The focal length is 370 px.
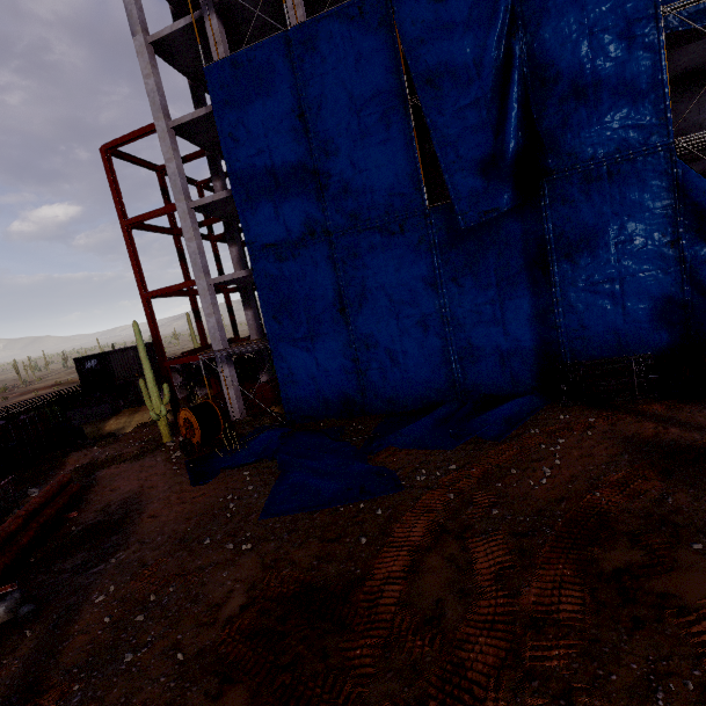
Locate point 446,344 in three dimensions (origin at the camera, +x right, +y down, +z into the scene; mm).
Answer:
(3818, -340, 15196)

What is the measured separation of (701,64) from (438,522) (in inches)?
819

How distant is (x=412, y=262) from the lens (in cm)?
1490

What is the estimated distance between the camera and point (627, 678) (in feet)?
15.5

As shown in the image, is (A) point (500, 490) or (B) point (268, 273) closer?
(A) point (500, 490)

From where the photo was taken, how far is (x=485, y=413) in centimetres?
1323

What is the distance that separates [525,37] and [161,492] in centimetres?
2013

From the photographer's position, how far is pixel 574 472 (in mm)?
9205

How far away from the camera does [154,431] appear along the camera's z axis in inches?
863

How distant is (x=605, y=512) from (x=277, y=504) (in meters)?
7.85

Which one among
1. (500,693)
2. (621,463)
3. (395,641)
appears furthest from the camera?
(621,463)

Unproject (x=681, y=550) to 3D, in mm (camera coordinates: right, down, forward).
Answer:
(5521, 3316, 6393)

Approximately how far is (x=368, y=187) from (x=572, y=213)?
7.55 meters

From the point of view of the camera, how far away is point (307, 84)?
47.7ft

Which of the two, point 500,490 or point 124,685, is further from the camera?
point 500,490

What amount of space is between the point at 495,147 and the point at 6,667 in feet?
60.4

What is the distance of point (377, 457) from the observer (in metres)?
12.3

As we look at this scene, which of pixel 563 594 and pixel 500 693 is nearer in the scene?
pixel 500 693

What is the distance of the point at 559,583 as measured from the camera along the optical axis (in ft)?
20.2

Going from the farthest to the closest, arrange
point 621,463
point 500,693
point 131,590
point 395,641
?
point 621,463, point 131,590, point 395,641, point 500,693

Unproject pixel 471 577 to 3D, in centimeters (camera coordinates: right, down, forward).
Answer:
(209, 399, 669)

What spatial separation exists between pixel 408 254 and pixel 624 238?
294 inches

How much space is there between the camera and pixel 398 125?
14.0 meters
